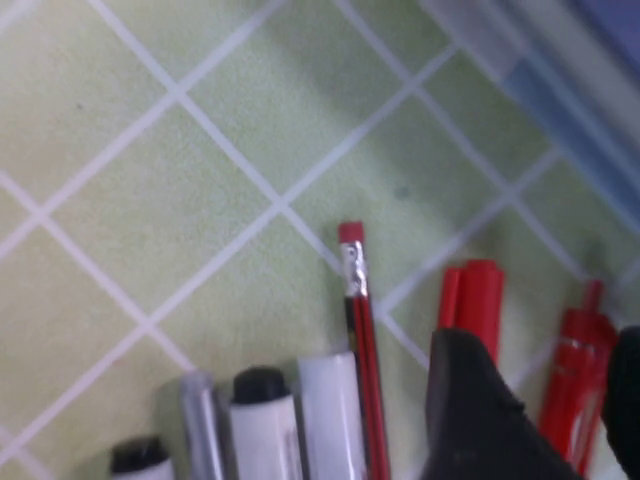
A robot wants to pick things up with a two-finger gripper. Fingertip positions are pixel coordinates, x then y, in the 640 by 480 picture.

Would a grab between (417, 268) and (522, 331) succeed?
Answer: Yes

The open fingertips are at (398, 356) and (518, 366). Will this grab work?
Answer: No

